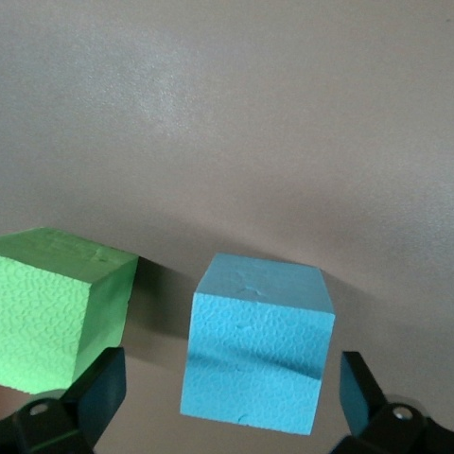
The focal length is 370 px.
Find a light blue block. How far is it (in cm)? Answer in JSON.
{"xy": [263, 316], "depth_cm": 15.1}
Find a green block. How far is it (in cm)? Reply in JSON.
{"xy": [40, 295], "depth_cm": 15.8}
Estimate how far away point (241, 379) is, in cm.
15.7
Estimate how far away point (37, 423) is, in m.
0.098
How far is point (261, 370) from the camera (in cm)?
15.6
